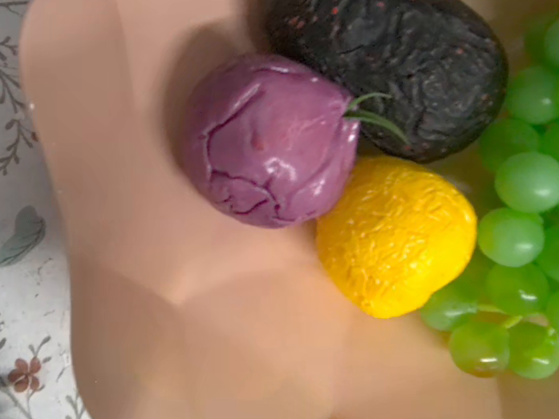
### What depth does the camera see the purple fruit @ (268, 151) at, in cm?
16.9 cm

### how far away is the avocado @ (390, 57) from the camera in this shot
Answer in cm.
19.2 cm

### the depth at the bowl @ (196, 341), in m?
0.183 m

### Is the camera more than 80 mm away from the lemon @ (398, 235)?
Yes

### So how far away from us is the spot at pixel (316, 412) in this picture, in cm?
20.0 cm

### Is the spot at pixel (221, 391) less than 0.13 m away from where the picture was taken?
No

